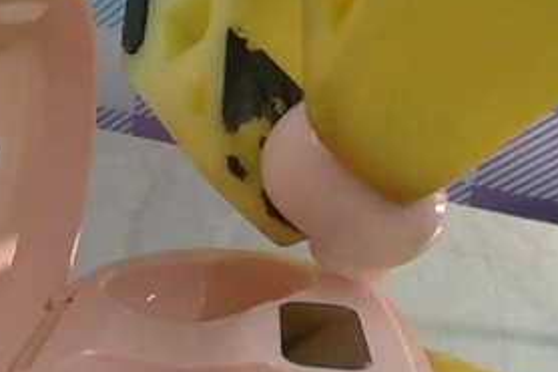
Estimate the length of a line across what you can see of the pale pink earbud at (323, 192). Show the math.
Real size ~ 2.0 cm
Endpoints: (264, 154), (418, 253)
Size in the image = sqrt((418 - 264)**2 + (253 - 154)**2) = 183 px
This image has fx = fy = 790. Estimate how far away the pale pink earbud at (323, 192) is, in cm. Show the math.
Distance from the camera = focal length * real size / size in the image = 790 * 2.0 / 183 = 8.6 cm
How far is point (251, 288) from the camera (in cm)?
9.1
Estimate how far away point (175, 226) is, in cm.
61.9
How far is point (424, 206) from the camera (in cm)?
8.4
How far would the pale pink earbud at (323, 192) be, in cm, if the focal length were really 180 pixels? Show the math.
Distance from the camera = focal length * real size / size in the image = 180 * 2.0 / 183 = 2.0 cm
